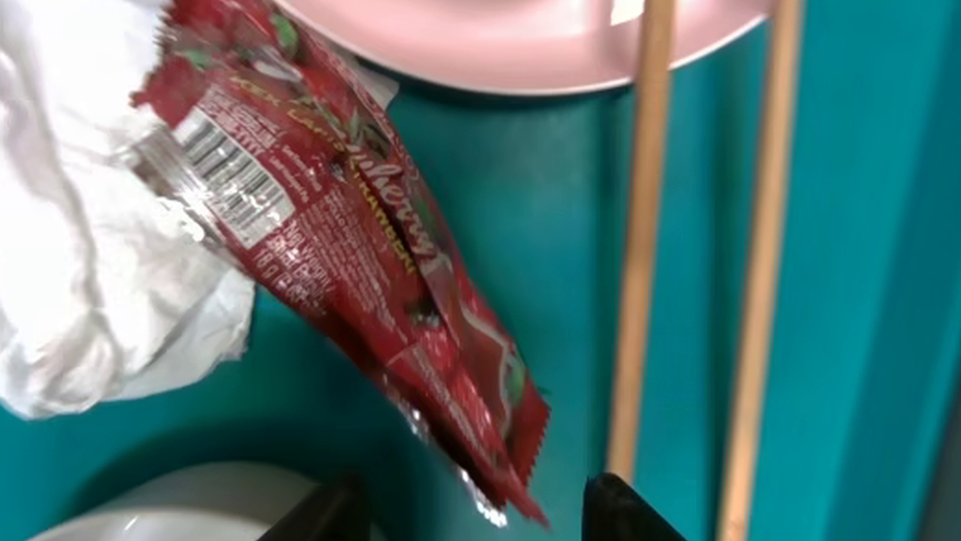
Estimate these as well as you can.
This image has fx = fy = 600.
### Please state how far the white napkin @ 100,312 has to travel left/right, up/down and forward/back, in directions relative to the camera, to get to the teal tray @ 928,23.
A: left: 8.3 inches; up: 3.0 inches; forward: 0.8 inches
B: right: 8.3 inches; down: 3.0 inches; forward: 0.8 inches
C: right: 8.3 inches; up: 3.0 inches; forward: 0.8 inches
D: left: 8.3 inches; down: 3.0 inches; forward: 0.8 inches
C

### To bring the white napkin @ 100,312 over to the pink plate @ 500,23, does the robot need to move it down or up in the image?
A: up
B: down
A

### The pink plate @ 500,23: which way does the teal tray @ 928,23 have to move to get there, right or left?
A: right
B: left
B

